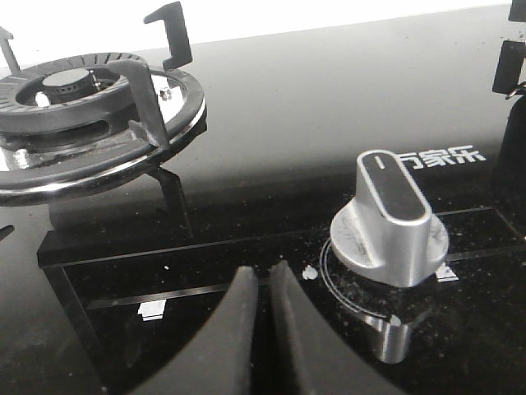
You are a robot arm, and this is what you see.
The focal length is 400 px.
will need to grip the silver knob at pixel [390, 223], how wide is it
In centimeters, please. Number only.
3.7
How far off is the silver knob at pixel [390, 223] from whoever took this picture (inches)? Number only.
5.0
